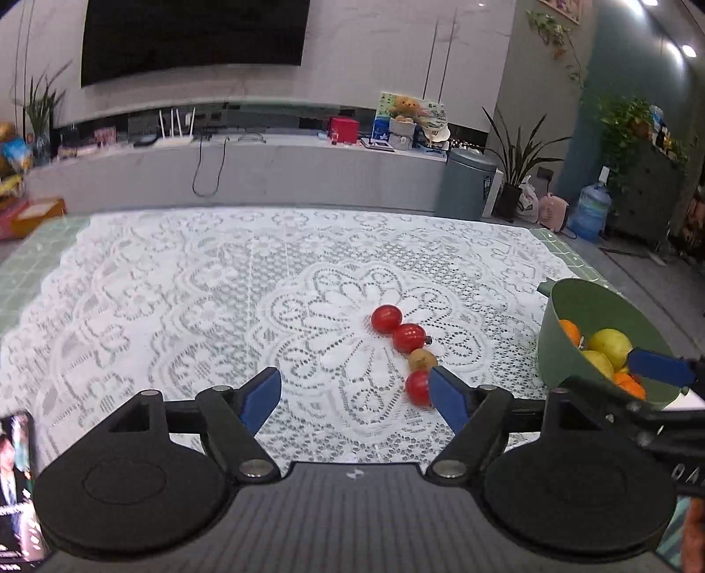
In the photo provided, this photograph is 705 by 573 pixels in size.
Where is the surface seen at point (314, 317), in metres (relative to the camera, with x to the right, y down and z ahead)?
(-0.041, 0.024, 0.343)

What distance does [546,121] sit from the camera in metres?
1.76

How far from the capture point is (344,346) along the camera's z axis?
1.032 feet

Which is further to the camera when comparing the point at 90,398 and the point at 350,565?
the point at 90,398

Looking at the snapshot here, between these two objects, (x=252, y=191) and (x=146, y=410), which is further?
(x=252, y=191)

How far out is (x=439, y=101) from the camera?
163.1 cm

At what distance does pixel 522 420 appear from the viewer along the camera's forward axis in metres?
0.08

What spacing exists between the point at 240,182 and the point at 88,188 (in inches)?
34.10

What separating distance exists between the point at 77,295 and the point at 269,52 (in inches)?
58.71

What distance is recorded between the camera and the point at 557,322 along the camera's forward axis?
0.853 ft

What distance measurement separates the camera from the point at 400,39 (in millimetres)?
1363

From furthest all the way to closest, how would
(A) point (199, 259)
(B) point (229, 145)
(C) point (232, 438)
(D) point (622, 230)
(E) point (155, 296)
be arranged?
(D) point (622, 230) → (B) point (229, 145) → (A) point (199, 259) → (E) point (155, 296) → (C) point (232, 438)

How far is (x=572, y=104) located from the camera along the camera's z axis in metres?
1.69

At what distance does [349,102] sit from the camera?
1.56 meters

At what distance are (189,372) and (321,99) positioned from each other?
1677 millimetres

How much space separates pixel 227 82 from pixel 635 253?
3369mm

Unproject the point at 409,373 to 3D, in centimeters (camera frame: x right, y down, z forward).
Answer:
(5.2, 7.4, 30.0)
